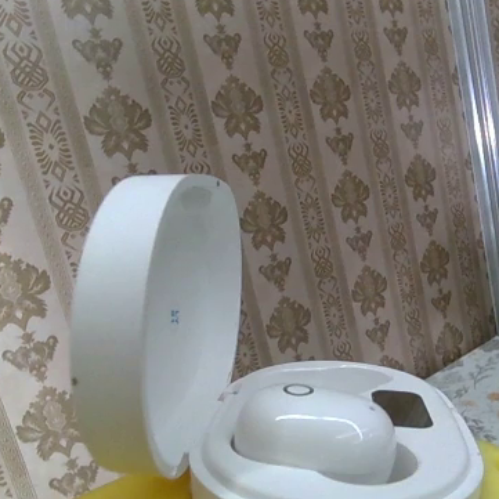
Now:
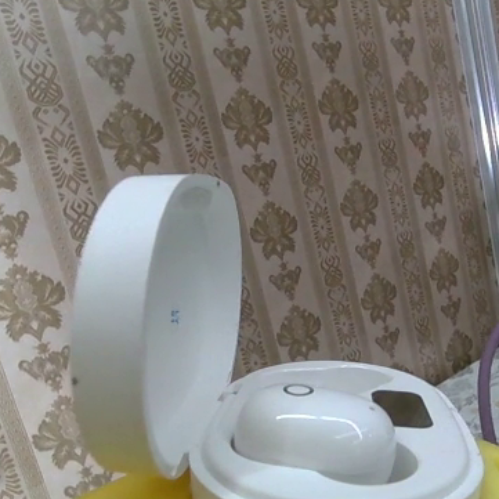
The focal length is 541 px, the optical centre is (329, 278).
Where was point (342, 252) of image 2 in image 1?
[332, 243]
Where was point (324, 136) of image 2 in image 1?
[315, 125]
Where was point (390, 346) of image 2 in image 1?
[380, 338]
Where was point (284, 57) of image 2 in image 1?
[275, 45]
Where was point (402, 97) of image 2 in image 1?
[395, 88]
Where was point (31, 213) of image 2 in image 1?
[15, 200]
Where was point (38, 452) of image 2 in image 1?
[22, 444]
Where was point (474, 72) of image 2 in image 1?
[467, 63]
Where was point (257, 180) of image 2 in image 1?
[247, 169]
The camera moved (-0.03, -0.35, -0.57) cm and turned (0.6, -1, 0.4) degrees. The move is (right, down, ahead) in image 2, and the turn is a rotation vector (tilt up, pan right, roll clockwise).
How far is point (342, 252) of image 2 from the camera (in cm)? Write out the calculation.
Match in image 1: (332, 243)
Lens distortion: small
Without the rotation = (332, 243) rotated by (-0.6, 1, -0.4) degrees = (341, 249)
Disparity in y = 249 − 252 = -3 px, too small to triangulate
Estimated depth ≈ 73.1 cm
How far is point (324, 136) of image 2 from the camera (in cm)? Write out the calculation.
Match in image 1: (315, 125)
Lens distortion: small
Without the rotation = (315, 125) rotated by (-0.6, 1, -0.4) degrees = (323, 131)
Disparity in y = 131 − 136 = -5 px, too small to triangulate
Estimated depth ≈ 70.8 cm
